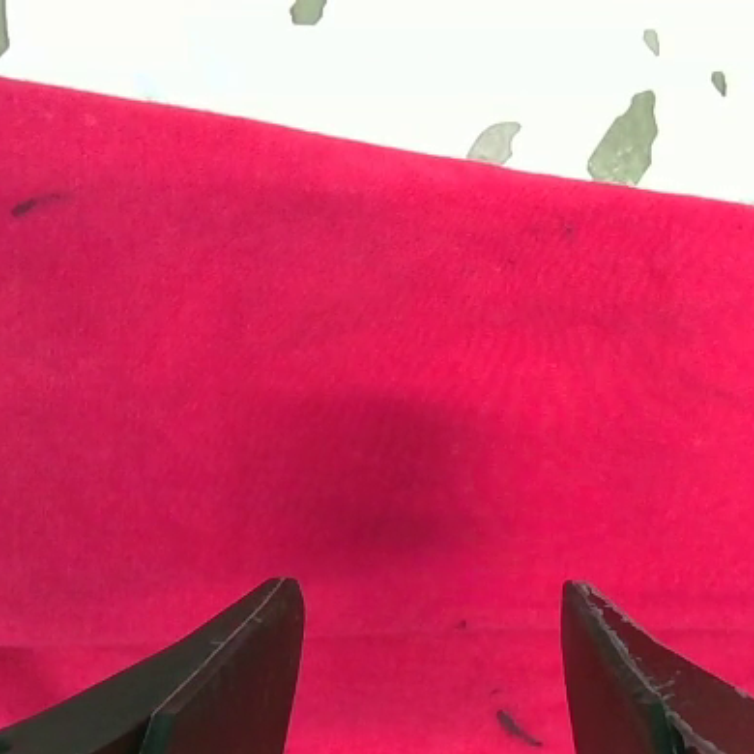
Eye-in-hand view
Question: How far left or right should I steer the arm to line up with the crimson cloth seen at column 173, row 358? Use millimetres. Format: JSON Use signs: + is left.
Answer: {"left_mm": 58}

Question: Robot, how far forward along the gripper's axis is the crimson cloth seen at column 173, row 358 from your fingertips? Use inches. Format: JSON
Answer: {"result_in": 2}

